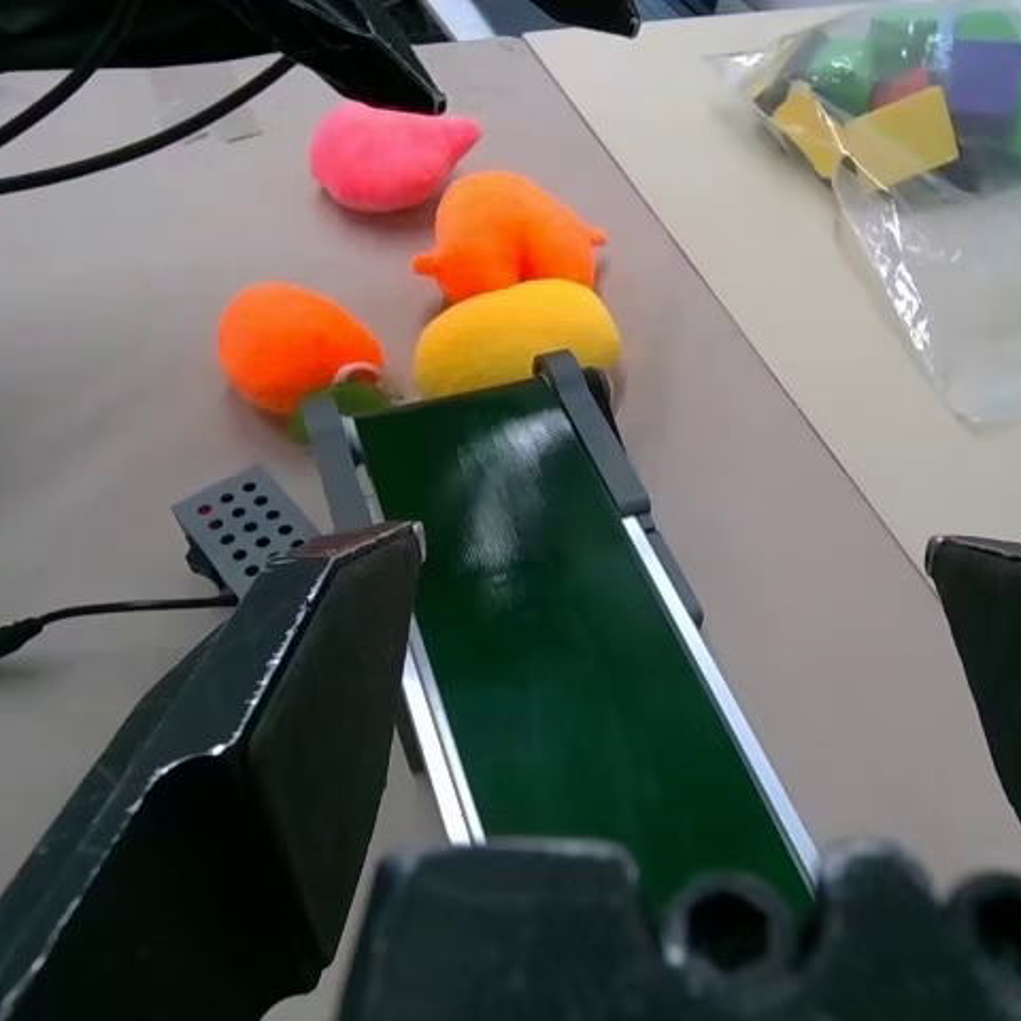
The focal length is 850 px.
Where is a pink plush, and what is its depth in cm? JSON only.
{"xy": [379, 160], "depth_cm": 46.9}
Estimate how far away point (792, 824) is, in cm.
23.7
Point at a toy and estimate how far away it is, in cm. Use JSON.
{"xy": [488, 339], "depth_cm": 38.2}
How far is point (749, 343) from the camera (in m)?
0.457
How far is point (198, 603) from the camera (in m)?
0.299
